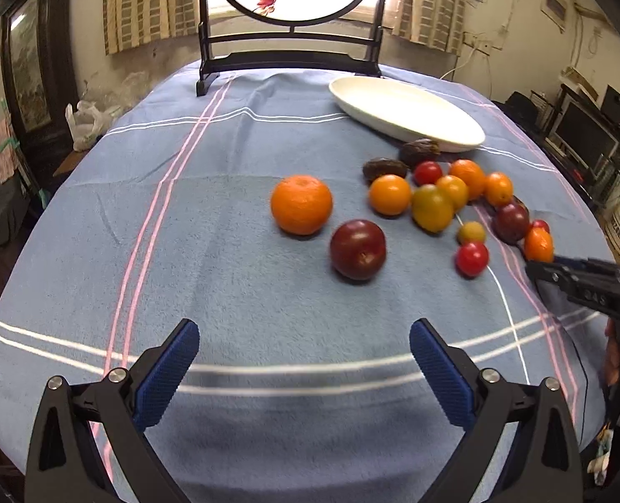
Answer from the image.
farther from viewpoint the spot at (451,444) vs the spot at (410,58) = the spot at (410,58)
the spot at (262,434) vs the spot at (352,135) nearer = the spot at (262,434)
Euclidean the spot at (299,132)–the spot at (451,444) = 330 mm
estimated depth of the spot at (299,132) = 285 mm
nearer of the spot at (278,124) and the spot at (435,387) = the spot at (435,387)
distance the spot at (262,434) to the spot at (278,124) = 317 mm
